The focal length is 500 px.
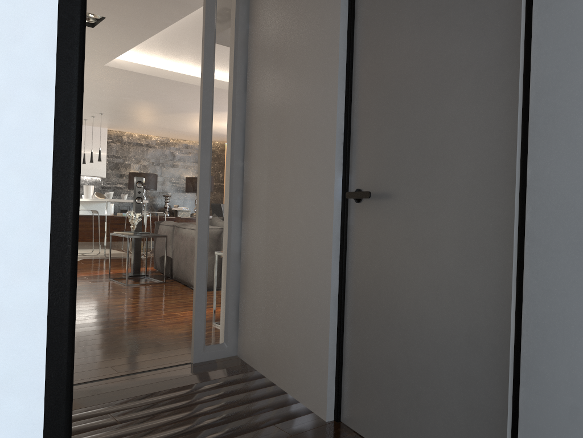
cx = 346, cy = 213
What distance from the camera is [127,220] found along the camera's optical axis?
10466 mm

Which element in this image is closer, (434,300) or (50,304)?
(50,304)

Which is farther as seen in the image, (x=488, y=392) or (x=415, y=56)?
(x=415, y=56)

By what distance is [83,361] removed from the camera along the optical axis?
2.84 metres

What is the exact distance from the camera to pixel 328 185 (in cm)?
218

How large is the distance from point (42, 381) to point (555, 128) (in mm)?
978

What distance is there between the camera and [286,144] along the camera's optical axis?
8.36 feet

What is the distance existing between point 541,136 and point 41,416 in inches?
38.9

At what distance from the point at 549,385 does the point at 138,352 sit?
2.69m

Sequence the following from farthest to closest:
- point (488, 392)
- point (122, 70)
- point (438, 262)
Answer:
1. point (122, 70)
2. point (438, 262)
3. point (488, 392)

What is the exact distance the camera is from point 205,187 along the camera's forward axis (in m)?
2.90

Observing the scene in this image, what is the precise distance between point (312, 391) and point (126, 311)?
2.62 meters

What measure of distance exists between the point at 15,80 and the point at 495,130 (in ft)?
4.23

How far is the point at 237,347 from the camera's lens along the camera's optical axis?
10.0 ft

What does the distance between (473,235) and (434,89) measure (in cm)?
53

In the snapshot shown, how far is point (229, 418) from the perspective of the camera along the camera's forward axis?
2.13m

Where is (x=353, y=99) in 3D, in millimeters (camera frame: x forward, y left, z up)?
(2129, -29, 486)

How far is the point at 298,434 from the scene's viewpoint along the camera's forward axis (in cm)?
200

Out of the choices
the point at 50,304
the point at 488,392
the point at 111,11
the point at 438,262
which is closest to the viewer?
the point at 50,304

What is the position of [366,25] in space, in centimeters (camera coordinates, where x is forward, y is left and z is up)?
(206, -8, 77)

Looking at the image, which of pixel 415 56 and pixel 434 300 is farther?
pixel 415 56

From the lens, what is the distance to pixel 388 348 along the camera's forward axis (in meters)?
1.87

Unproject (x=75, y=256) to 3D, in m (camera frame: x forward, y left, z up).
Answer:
(0.47, 0.25, -0.04)
